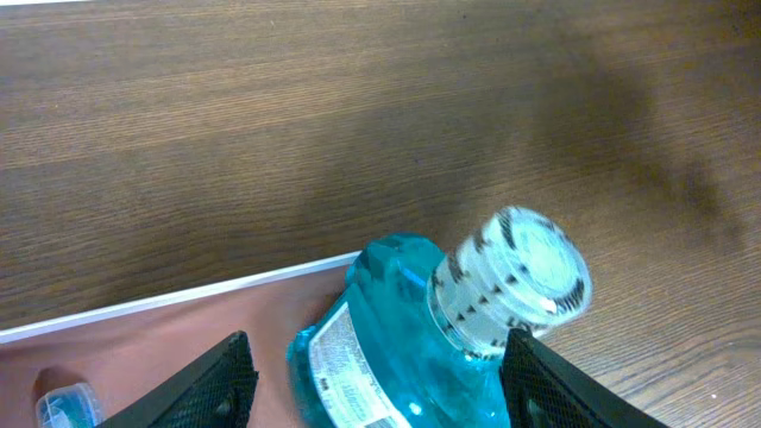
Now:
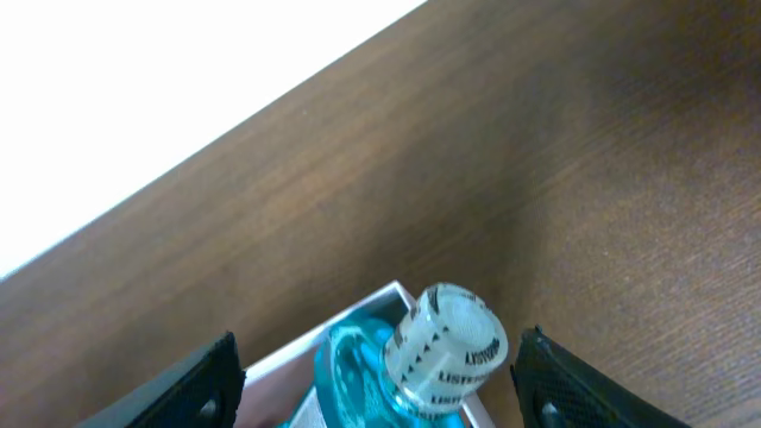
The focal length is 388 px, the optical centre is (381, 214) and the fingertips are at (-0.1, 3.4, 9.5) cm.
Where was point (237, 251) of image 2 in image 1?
[151, 141]
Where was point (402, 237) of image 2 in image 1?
[348, 192]
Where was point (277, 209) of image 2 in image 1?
[215, 114]
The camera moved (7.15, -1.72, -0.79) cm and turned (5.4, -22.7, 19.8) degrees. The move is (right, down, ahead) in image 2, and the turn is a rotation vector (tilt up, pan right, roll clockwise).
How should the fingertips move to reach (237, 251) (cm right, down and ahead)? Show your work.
In image 1: (151, 141)
Lens distortion: small
Without the rotation = (151, 141) rotated by (-5.4, 22.7, -19.8) degrees = (322, 232)
Shift in x = 322 − 237 = 85 px
Pixels from centre = 322 − 381 = -59 px
Depth = (focal length × move right − pixels from centre × move ahead) ÷ shift = (388 × 7.15 − (-59) × (-0.79)) ÷ 85 = (2774.2 − 46.61) ÷ 85 = 2727.59 ÷ 85 = 32.1 cm
Right of the camera = (x − centre x) × depth ÷ focal length = (237 − 381) × 32.1 ÷ 388 = -11.9 cm
Down from the camera = (y − centre y) × depth ÷ focal length = (251 − 214) × 32.1 ÷ 388 = 3.1 cm
From the fingertips = (right, down, depth) − fingertips = (-11.9, 3.1, 32.1) − (-0.1, 3.4, 9.5) = (-11.8, -0.3, 22.6) cm
Is that point where the fingertips would close? no
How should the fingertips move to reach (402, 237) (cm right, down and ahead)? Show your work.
In image 1: (348, 192)
Lens distortion: small
Without the rotation = (348, 192) rotated by (-5.4, 22.7, -19.8) degrees = (503, 214)
Shift in x = 503 − 402 = 101 px
Pixels from centre = 503 − 381 = 122 px
Depth = (focal length × move right − pixels from centre × move ahead) ÷ shift = (388 × 7.15 − 122 × (-0.79)) ÷ 101 = (2774.2 − (-96.38)) ÷ 101 = 2870.58 ÷ 101 = 28.4 cm
Right of the camera = (x − centre x) × depth ÷ focal length = (402 − 381) × 28.4 ÷ 388 = 1.5 cm
Down from the camera = (y − centre y) × depth ÷ focal length = (237 − 214) × 28.4 ÷ 388 = 1.7 cm
From the fingertips = (right, down, depth) − fingertips = (1.5, 1.7, 28.4) − (-0.1, 3.4, 9.5) = (1.6, -1.7, 18.9) cm
Is that point where the fingertips would close? no
